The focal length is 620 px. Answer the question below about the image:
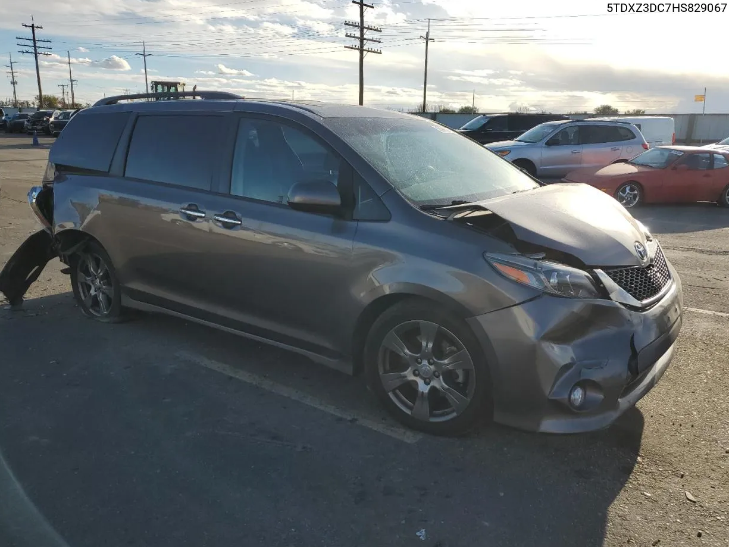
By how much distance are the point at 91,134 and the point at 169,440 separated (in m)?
3.05

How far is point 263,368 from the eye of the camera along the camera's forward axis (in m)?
4.48

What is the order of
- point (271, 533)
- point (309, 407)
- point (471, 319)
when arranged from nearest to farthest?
point (271, 533)
point (471, 319)
point (309, 407)

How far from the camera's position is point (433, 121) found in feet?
16.9

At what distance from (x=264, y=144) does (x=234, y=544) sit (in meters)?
2.54

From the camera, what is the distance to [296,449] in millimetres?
3384

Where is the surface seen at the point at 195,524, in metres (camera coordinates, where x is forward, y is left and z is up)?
(2.76, 0.75, -1.11)

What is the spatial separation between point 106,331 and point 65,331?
0.34 metres

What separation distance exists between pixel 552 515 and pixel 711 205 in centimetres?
1310

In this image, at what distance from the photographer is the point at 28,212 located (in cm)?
1097

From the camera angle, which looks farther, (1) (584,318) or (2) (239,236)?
(2) (239,236)

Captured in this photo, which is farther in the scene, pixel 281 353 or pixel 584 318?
pixel 281 353

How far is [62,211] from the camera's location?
5.31m

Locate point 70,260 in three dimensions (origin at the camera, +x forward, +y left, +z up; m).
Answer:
(5.52, 2.61, 0.12)

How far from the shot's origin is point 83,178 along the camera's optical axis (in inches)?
205

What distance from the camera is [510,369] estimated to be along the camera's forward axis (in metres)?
3.13

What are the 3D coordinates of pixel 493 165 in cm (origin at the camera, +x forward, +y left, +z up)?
(459, -95, 79)

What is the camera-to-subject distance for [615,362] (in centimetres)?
305

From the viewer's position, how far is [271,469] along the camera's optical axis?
3180 millimetres

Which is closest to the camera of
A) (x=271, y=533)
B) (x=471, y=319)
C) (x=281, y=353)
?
(x=271, y=533)

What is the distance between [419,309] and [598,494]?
1.25 metres

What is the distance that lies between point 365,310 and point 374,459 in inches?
32.4

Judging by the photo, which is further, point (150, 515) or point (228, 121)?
point (228, 121)
